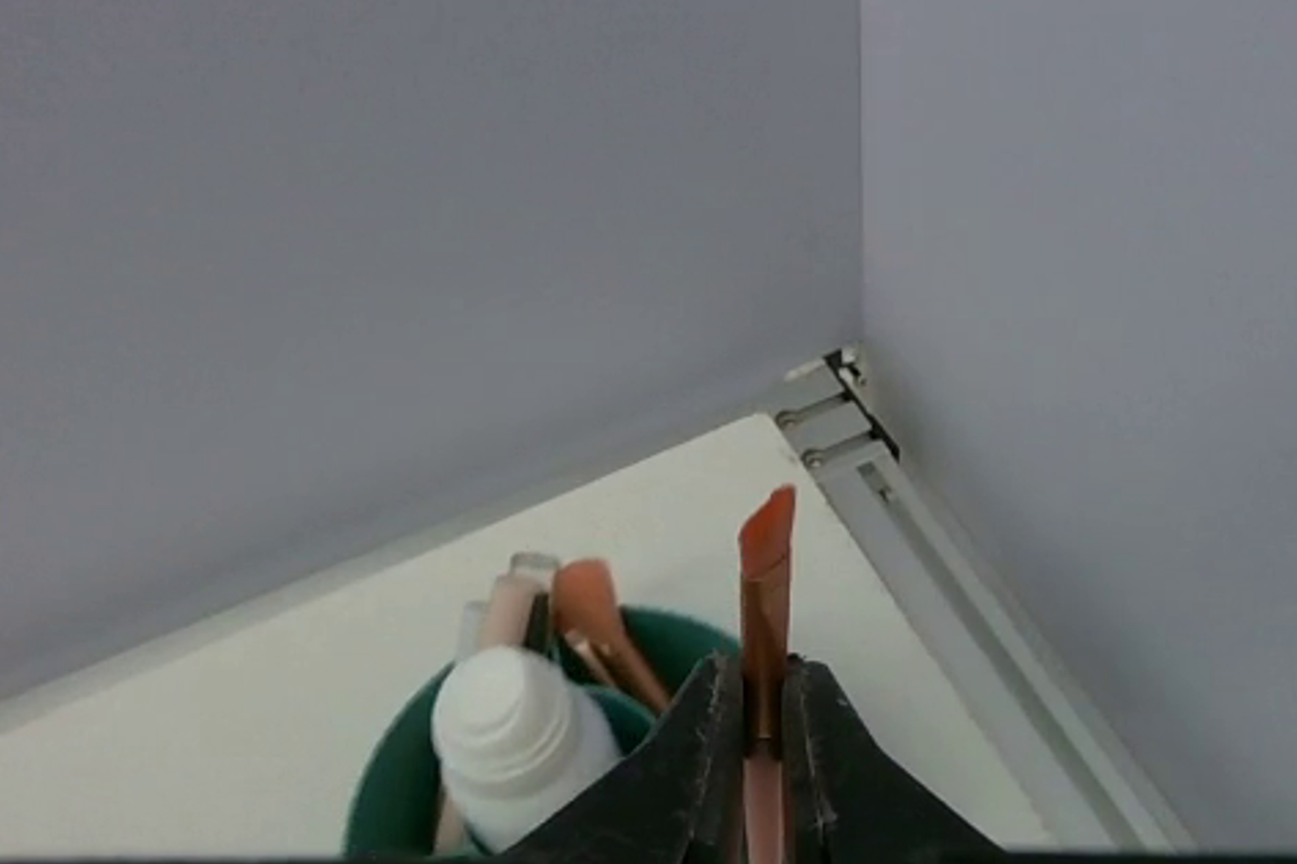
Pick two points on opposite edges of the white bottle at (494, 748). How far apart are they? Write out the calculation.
Real size ≈ 4.1 cm
Edges: (443, 789), (577, 685)
Apparent size = sqrt((577 - 443)^2 + (789 - 685)^2) = 170 px
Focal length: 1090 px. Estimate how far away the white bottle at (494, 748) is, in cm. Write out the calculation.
Depth = focal length * real size / apparent size = 1090 * 4.1 / 170 = 26.3 cm
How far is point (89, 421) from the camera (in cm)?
41.6
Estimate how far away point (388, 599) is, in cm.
48.2
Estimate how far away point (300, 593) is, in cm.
50.4
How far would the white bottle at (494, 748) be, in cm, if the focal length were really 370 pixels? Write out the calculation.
Depth = focal length * real size / apparent size = 370 * 4.1 / 170 = 8.9 cm
